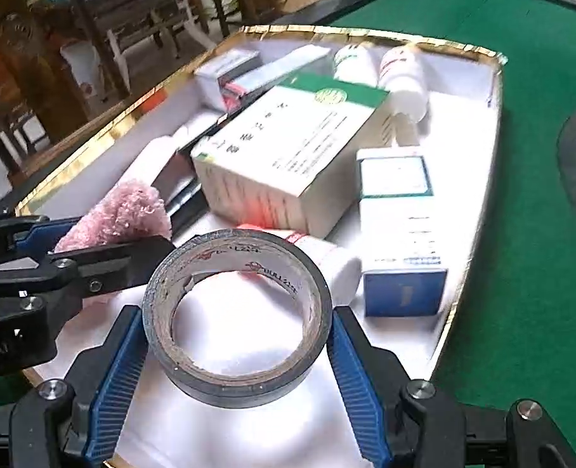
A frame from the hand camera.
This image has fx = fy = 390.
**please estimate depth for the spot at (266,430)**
Approximately 0.142 m.

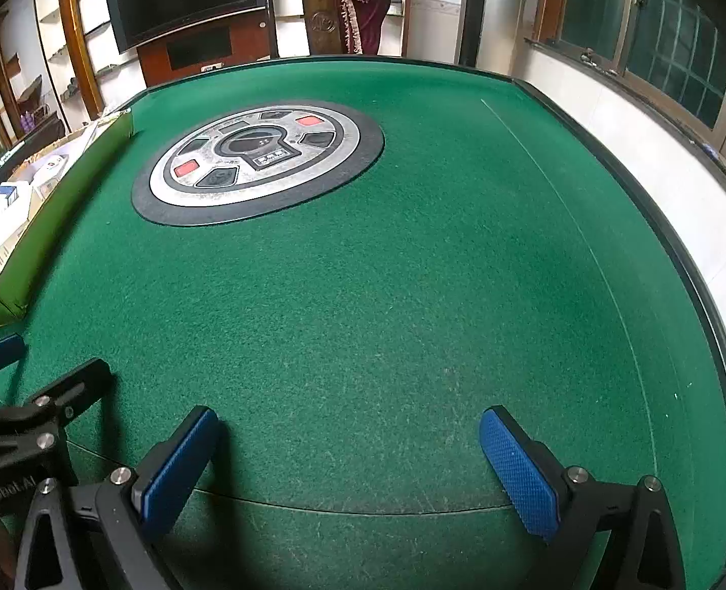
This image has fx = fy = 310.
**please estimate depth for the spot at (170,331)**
Approximately 0.133 m.

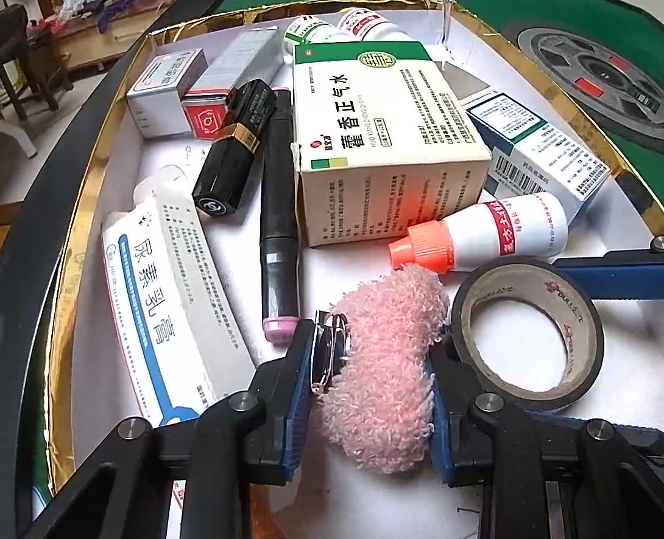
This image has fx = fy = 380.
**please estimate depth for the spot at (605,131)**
Approximately 0.207 m.

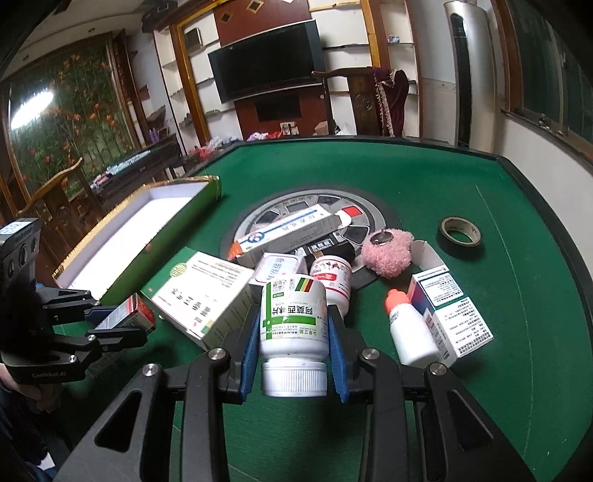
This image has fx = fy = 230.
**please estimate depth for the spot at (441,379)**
Approximately 0.059 m.

